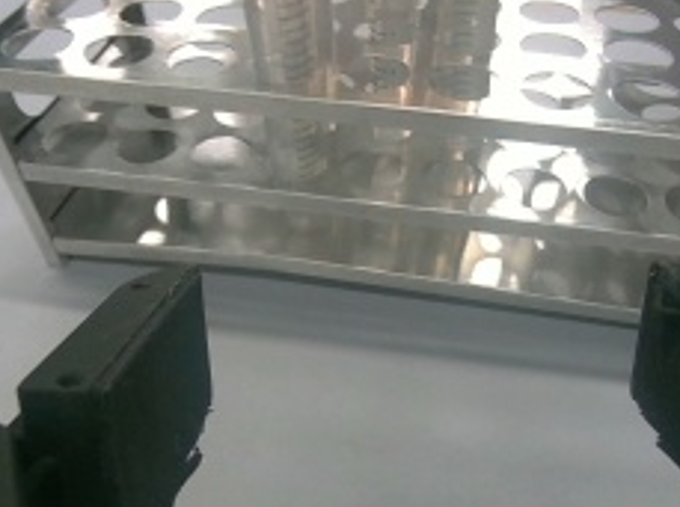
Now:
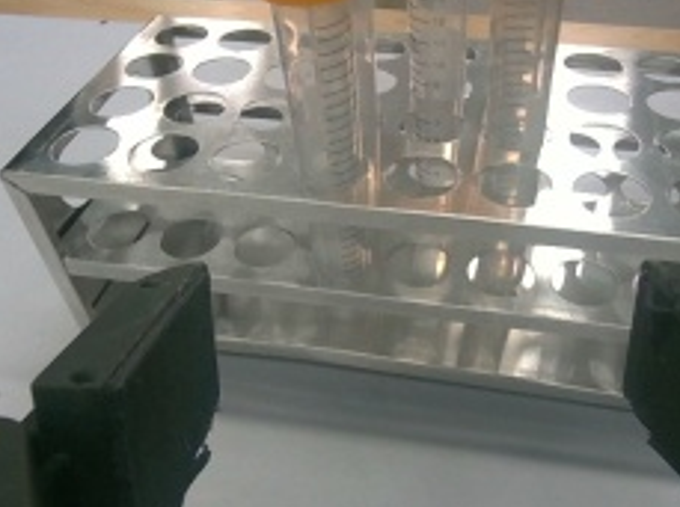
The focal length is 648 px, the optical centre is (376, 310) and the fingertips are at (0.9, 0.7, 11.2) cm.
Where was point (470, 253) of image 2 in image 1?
[428, 148]
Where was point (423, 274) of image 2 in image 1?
[381, 173]
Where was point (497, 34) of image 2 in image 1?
out of view
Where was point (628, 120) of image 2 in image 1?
[576, 30]
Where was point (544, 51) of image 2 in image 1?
out of view
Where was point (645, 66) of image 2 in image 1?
out of view
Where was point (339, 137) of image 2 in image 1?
[295, 40]
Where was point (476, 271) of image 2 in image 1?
[434, 167]
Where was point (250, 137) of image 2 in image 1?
[207, 38]
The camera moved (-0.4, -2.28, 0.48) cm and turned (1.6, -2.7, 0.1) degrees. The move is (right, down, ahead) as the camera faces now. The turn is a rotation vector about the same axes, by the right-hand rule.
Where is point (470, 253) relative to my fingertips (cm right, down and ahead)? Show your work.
In image 1: (428, 148)
Lens distortion: small
With the camera's turn undone = (428, 148) rotated by (-1.6, 2.7, -0.1) degrees = (458, 166)
Disparity in y = 166 − 253 = -87 px
Pixels from centre = 166 − 310 = -144 px
Depth = (focal length × move down − pixels from centre × move ahead) / disparity = (648 × (-2.28) − (-144) × 0.48) / (-87) = (-1477.44 − (-69.12)) / (-87) = -1408.32 / (-87) = 16.2 cm
Right of the camera = (x − centre x) × depth / focal length = (470 − 376) × 16.2 / 648 = 2.4 cm
Down from the camera = (y − centre y) × depth / focal length = (253 − 310) × 16.2 / 648 = -1.4 cm
Offset = (right, down, depth) − fingertips = (2.4, -1.4, 16.2) − (0.9, 0.7, 11.2) = (1.5, -2.1, 5.0) cm
Would closing now pinch that exact spot? no
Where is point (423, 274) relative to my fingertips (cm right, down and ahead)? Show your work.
In image 1: (381, 173)
Lens distortion: small
With the camera's turn undone = (381, 173) rotated by (-1.6, 2.7, -0.1) degrees = (411, 192)
Disparity in y = 192 − 274 = -82 px
Pixels from centre = 192 − 310 = -118 px
Depth = (focal length × move down − pixels from centre × move ahead) / disparity = (648 × (-2.28) − (-118) × 0.48) / (-82) = (-1477.44 − (-56.64)) / (-82) = -1420.8 / (-82) = 17.3 cm
Right of the camera = (x − centre x) × depth / focal length = (423 − 376) × 17.3 / 648 = 1.3 cm
Down from the camera = (y − centre y) × depth / focal length = (274 − 310) × 17.3 / 648 = -1.0 cm
Offset = (right, down, depth) − fingertips = (1.3, -1.0, 17.3) − (0.9, 0.7, 11.2) = (0.4, -1.7, 6.1) cm
Would closing now pinch that exact spot? no
